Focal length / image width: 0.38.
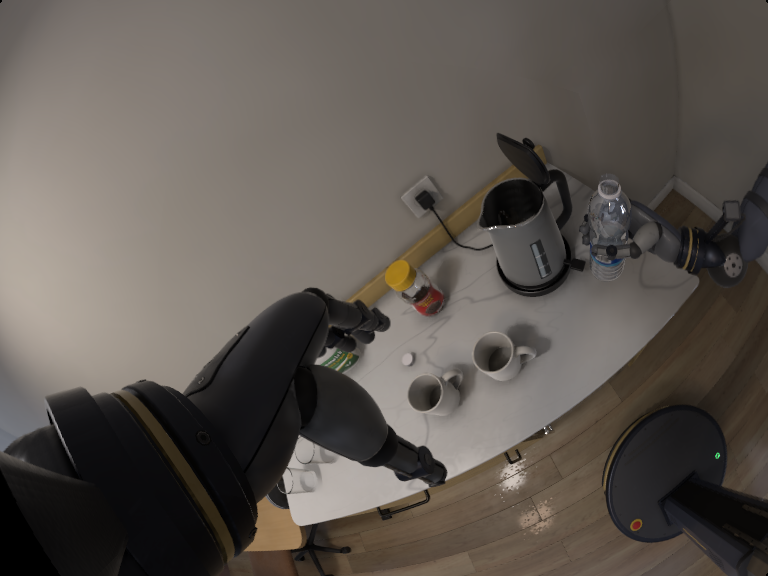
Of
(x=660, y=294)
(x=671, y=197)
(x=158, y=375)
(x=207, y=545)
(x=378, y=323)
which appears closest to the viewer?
(x=207, y=545)

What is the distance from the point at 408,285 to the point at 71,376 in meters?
1.386

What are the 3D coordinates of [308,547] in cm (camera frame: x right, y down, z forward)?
(-48.8, 167.6, 128.1)

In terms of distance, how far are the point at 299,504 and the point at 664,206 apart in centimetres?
221.9

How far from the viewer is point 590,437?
92.7 cm

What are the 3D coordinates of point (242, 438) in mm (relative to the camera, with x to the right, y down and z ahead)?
(-37, 39, 62)

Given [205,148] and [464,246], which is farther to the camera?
[464,246]

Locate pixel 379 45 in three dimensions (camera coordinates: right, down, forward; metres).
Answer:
(-0.009, -0.460, 0.411)

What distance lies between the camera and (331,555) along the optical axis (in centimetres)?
129.5

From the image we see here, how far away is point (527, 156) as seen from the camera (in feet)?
1.193

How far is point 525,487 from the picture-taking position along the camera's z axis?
38.99 inches

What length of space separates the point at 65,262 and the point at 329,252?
76.0cm

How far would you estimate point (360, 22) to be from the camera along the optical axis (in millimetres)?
369

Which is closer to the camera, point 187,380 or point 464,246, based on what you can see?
point 464,246

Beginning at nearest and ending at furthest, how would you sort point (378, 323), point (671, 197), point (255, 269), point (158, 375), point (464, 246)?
point (378, 323) → point (255, 269) → point (464, 246) → point (158, 375) → point (671, 197)

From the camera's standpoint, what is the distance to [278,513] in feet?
2.704

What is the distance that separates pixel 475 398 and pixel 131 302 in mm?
913

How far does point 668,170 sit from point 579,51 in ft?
3.693

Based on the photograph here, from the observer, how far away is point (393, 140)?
562 mm

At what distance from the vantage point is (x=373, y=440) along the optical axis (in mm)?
102

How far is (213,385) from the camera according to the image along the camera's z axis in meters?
0.073

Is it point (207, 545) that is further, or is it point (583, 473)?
point (583, 473)

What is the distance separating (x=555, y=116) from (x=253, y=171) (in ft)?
2.597
